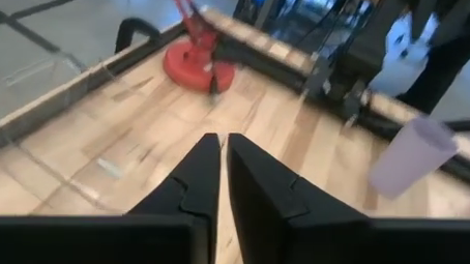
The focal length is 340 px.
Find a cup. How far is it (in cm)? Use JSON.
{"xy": [422, 147], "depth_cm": 49.4}
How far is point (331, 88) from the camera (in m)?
0.70
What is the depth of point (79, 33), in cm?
220.9
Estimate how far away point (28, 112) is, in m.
0.48
